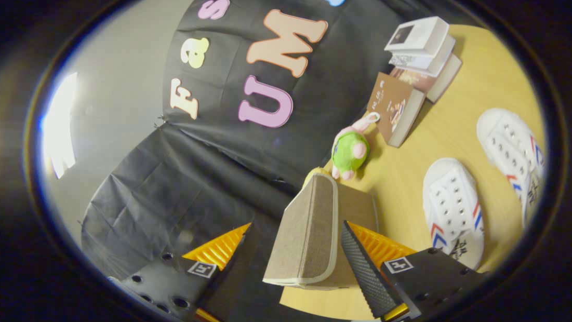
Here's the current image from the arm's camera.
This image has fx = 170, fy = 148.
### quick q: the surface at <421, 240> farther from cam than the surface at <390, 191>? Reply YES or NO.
NO.

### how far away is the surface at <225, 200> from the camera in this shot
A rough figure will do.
0.98 m.

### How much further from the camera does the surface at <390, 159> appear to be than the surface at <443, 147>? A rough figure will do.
0.16 m.

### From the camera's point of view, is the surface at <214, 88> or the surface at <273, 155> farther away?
The surface at <273, 155>.

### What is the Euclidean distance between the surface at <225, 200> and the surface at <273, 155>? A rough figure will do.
0.46 m.

